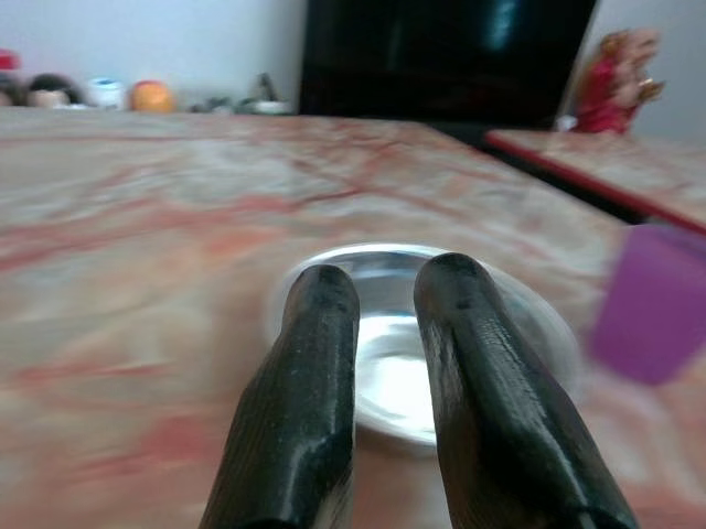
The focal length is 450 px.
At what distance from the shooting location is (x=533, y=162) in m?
0.877

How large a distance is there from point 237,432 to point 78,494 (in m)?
0.156

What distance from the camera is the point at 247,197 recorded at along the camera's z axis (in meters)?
0.431

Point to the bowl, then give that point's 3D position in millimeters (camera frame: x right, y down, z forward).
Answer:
(387, 364), at (17, 57, 248)

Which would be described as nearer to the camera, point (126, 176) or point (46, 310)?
point (46, 310)

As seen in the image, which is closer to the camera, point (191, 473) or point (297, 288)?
point (297, 288)

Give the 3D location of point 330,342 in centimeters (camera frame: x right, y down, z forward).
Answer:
(-0.4, 1.3, 7.2)

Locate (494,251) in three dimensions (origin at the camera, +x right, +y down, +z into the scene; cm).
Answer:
(12.7, -1.0, 40.7)

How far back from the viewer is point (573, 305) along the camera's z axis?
13.24 inches

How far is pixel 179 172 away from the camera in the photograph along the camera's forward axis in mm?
465

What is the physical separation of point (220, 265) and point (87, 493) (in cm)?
17.5

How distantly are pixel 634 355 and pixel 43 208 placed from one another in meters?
0.446

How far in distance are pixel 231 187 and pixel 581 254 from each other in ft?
1.164

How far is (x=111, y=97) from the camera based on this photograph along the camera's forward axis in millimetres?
1013

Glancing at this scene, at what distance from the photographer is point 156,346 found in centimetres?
24.3

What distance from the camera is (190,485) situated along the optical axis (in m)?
0.179

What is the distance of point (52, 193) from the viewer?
15.18 inches
